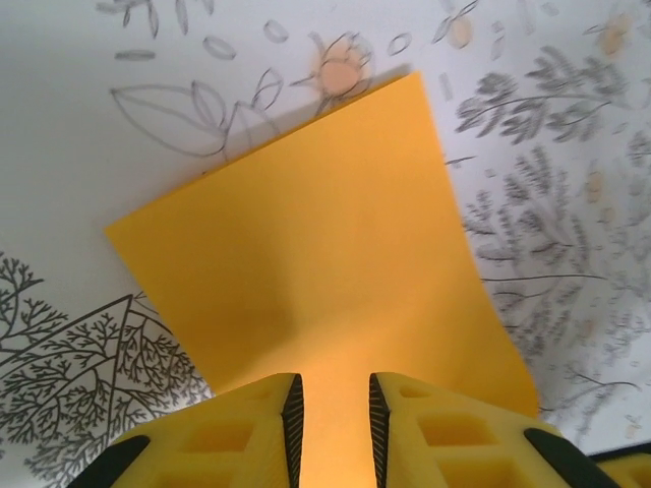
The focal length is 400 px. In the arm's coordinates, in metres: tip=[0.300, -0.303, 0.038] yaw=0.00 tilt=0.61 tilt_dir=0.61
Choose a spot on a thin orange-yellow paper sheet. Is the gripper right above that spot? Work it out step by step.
Thin orange-yellow paper sheet: at (315, 259)
Going straight down, the gripper lands at: (296, 357)
Gap right in the picture ≈ 0.007 m
Gap up in the picture ≈ 0.028 m
Picture right, in the arm's axes = (cos(yaw), sin(yaw)) = (cos(0.00), sin(0.00)) = (1.000, 0.000)
Picture up, in the arm's axes = (-sin(yaw), cos(yaw)) = (0.000, 1.000)
Move = gap right × picture right + gap up × picture up = 0.007 × (1.000, 0.000) + 0.028 × (0.000, 1.000) = (0.007, 0.028) m
New position = tip + move = (0.300, -0.303) + (0.007, 0.028) = (0.307, -0.275) m
Length of the move = √(0.007² + 0.028²) = 0.029 m
Lined up (within 0.02 m)? 0.029 ≥ 0.02, so no
